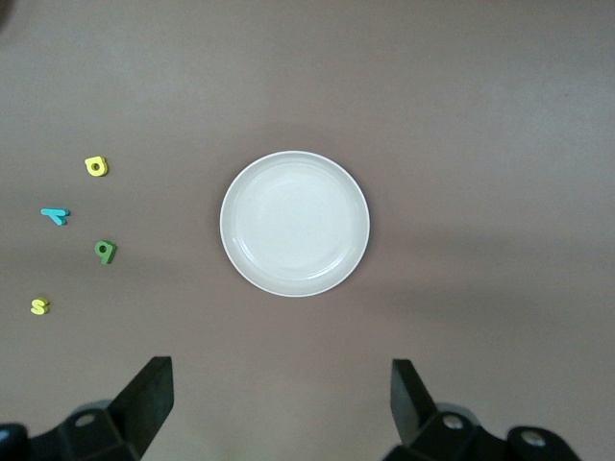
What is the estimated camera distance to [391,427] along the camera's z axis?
23.11 inches

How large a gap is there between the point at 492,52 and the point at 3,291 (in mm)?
767

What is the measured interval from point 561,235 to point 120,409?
0.566 metres

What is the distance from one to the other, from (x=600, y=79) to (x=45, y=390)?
92.0cm

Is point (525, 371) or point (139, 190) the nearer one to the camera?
point (139, 190)

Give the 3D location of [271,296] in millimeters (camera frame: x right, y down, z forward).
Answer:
(-56, 94, 544)

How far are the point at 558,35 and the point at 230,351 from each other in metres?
0.612

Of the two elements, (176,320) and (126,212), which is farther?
(176,320)

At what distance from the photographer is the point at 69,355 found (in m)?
0.582

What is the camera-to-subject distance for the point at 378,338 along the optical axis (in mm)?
552

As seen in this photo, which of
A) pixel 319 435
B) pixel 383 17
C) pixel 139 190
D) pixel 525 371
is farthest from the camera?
pixel 319 435

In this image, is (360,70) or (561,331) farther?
(561,331)

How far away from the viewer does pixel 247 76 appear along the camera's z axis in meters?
0.475

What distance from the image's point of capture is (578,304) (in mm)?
528

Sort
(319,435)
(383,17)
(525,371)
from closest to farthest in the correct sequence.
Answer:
(383,17), (525,371), (319,435)

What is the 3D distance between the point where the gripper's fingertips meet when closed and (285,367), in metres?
0.433

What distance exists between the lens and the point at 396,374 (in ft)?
0.460

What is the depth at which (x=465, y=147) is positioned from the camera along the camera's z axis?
1.590 feet

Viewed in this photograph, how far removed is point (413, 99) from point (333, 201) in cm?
16.5

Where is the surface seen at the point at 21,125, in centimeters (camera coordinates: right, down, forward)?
(-39.2, -14.5, 50.0)

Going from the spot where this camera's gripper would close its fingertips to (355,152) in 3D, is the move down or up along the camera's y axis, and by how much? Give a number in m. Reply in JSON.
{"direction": "up", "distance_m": 0.165}

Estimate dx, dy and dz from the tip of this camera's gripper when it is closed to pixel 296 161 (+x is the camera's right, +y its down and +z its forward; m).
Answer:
(-0.007, -0.151, 0.322)

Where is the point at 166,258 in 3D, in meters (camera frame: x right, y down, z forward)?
(-0.207, 0.039, 0.537)

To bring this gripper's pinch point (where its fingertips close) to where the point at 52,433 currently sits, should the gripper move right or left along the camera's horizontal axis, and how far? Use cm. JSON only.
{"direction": "left", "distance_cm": 6.2}

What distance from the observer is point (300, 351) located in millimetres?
563

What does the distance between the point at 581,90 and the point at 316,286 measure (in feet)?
1.387

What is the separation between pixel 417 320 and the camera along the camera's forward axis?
54.3 cm
